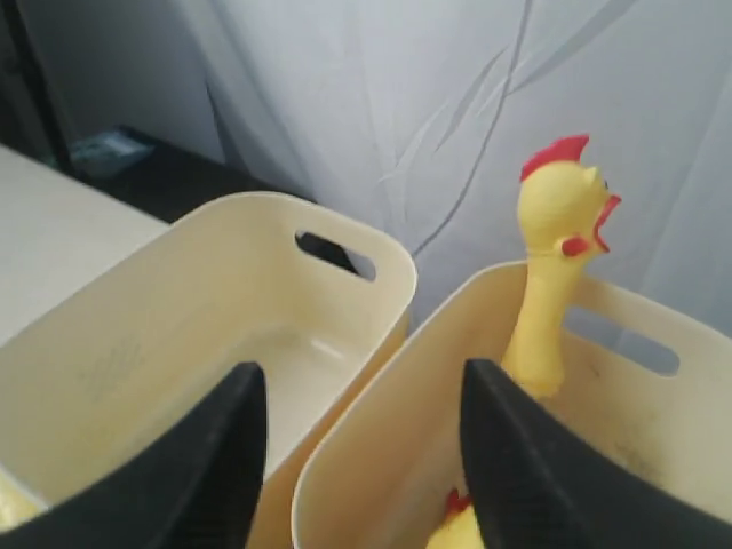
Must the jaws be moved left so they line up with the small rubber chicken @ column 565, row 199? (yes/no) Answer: no
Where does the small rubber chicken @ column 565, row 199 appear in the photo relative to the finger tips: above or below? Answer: above
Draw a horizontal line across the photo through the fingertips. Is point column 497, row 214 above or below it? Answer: above
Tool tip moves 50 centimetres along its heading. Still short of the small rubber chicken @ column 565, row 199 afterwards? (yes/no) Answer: no
